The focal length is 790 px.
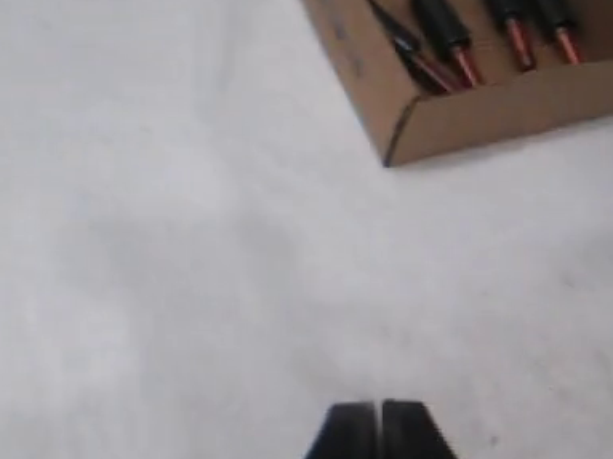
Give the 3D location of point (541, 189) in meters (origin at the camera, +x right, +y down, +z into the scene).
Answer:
(0.116, -0.020, 0.381)

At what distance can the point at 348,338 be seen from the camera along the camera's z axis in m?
0.324

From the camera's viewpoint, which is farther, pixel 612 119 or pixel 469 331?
pixel 612 119

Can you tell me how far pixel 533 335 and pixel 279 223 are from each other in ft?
0.399

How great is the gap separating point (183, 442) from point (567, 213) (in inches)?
8.22

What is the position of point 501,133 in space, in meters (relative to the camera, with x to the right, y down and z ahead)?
(0.096, -0.048, 0.384)

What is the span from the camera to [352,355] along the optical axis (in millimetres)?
321

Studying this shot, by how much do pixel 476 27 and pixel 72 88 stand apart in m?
0.212

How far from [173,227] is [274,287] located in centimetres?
4.9

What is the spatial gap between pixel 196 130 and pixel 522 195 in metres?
0.158

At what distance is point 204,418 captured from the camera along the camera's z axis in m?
0.299

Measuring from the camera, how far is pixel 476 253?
35.6 cm

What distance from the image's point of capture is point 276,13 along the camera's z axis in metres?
0.405

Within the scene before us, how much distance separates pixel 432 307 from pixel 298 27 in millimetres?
162

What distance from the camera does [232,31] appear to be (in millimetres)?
393

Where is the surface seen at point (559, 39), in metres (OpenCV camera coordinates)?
(0.138, -0.104, 0.424)

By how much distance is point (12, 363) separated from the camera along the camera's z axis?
0.975 ft

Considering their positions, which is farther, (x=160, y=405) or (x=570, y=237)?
(x=570, y=237)

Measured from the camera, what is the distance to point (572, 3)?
1.411ft

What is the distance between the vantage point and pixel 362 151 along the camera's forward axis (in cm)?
37.3

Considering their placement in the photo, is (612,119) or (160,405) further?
(612,119)
